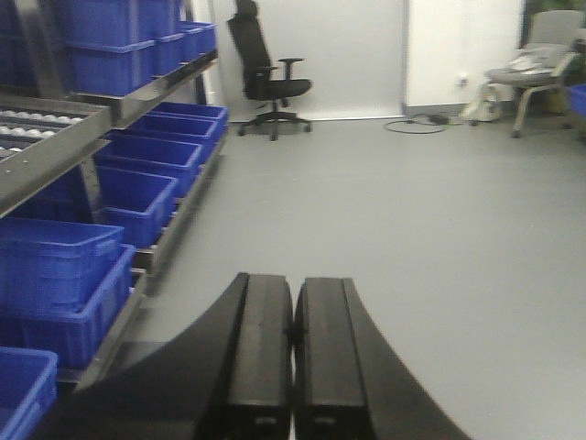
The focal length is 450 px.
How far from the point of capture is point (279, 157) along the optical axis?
3293 mm

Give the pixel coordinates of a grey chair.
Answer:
(540,69)

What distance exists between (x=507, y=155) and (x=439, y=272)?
59.90 inches

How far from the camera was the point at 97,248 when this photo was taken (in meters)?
1.117

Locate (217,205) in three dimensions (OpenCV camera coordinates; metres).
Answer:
(-0.354, 0.031, 2.550)

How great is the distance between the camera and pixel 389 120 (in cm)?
409.8

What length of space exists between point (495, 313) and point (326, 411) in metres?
1.698

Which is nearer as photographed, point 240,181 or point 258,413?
point 258,413

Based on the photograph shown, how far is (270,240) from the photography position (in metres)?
2.208

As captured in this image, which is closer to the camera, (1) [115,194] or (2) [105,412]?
(2) [105,412]

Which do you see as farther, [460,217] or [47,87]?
[460,217]

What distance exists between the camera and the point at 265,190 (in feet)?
9.212

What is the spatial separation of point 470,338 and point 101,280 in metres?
1.134

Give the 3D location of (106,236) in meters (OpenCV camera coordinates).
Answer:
(-0.443, 0.091, 1.161)

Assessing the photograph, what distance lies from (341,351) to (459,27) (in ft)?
13.565

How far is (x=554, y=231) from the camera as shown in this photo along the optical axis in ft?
6.660

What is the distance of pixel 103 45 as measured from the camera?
127.6cm

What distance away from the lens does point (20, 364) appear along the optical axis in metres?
0.925
